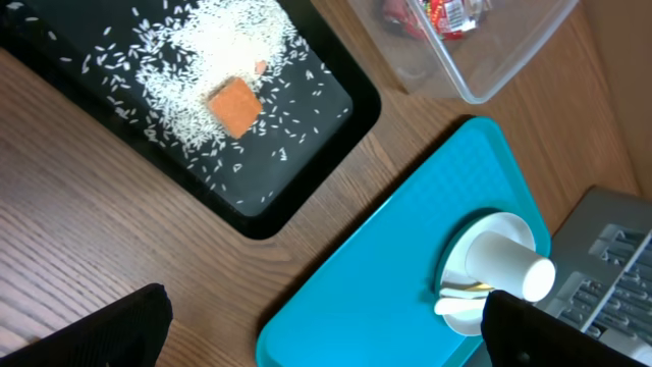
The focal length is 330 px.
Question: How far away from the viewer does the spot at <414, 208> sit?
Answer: Relative to the camera, the spot at <414, 208> sits at a depth of 0.411 m.

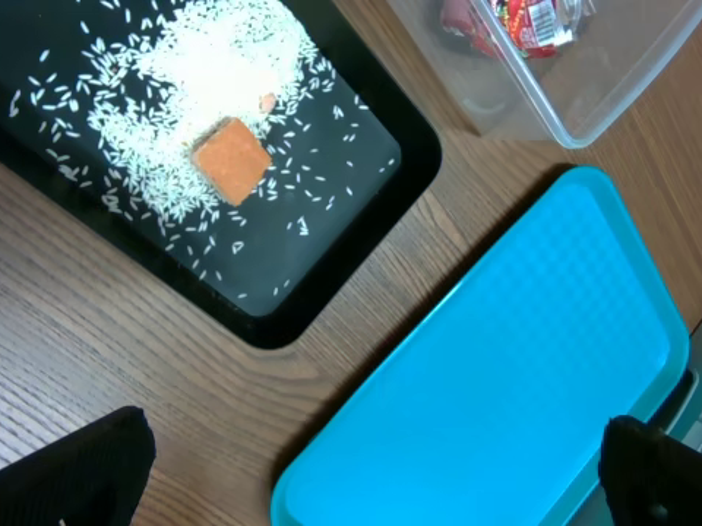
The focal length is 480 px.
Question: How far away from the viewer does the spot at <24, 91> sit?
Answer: Relative to the camera, the spot at <24, 91> sits at a depth of 0.266 m.

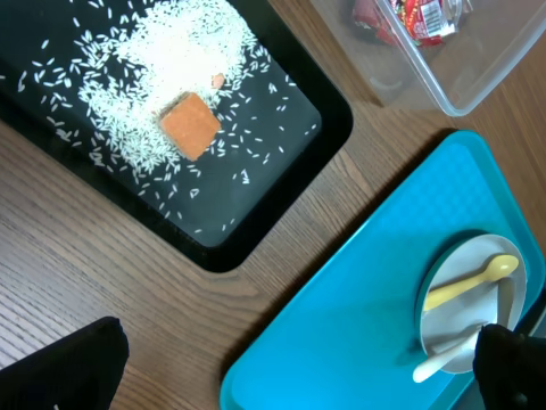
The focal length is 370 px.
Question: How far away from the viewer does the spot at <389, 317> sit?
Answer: Relative to the camera, the spot at <389, 317> sits at a depth of 0.426 m.

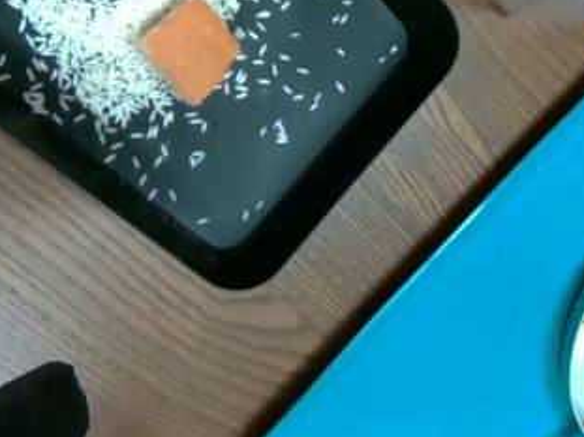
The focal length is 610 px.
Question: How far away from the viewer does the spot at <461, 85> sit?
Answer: Relative to the camera, the spot at <461, 85> sits at a depth of 0.363 m.

